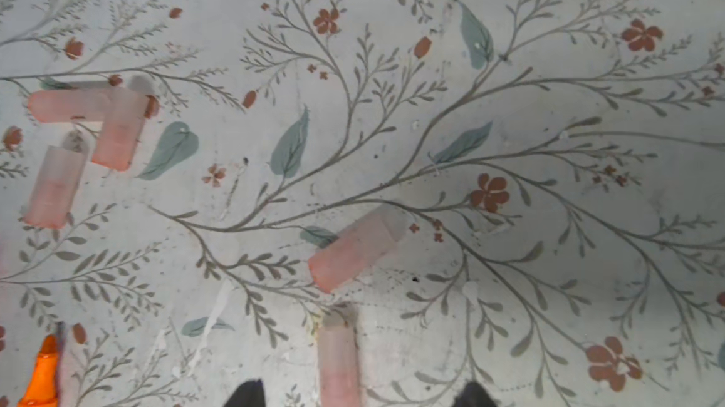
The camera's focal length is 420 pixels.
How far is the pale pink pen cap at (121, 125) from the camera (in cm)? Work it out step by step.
Real size ≈ 3.5 cm
Endpoints: (109, 167), (132, 90)
Size in pixels = √((132 - 109)² + (167 - 90)²) = 80 px
Distance = focal length · real size / size in pixels = 420 · 3.5 / 80 = 18.4 cm
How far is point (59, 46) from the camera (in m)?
0.222
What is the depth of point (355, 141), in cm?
19.0
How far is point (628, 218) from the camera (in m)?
0.168
